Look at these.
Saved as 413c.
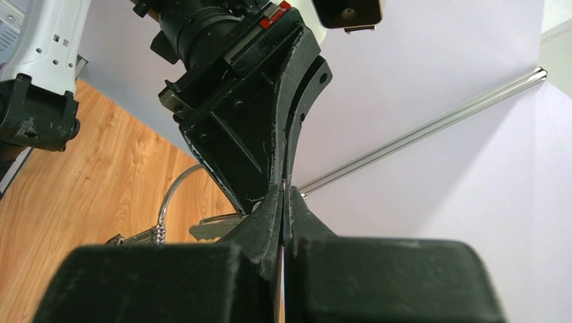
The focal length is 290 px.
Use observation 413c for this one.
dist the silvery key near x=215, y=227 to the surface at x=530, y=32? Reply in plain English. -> The actual distance between the silvery key near x=215, y=227 and the surface at x=530, y=32 is close to 94.6 cm.
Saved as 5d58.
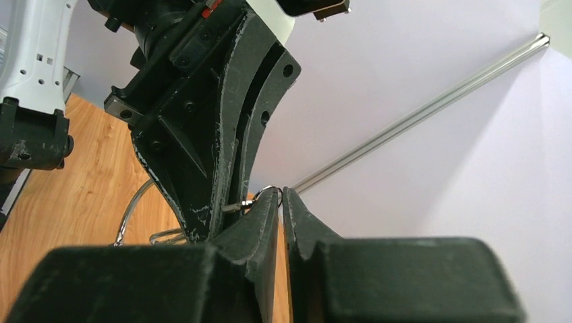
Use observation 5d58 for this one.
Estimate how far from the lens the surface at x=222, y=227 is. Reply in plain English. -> The depth of the surface at x=222, y=227 is 13.4 cm.
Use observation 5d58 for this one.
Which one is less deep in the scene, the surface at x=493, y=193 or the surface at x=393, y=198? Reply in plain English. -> Between the surface at x=493, y=193 and the surface at x=393, y=198, the one that comes first in depth is the surface at x=493, y=193.
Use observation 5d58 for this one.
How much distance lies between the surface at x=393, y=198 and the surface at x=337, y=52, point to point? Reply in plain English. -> The distance from the surface at x=393, y=198 to the surface at x=337, y=52 is 44.7 cm.
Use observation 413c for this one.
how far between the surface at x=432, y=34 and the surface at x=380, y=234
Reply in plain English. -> A straight line from the surface at x=432, y=34 to the surface at x=380, y=234 would be 54.5 cm long.
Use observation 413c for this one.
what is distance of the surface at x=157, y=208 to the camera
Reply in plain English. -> The surface at x=157, y=208 is at a depth of 61.2 cm.
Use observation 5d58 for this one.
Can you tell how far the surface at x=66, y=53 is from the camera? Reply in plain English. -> From the look of it, the surface at x=66, y=53 is 59.3 cm from the camera.
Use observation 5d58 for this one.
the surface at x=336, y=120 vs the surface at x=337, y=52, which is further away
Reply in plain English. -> From the camera's viewpoint, the farther of the surface at x=336, y=120 and the surface at x=337, y=52 is the surface at x=336, y=120.
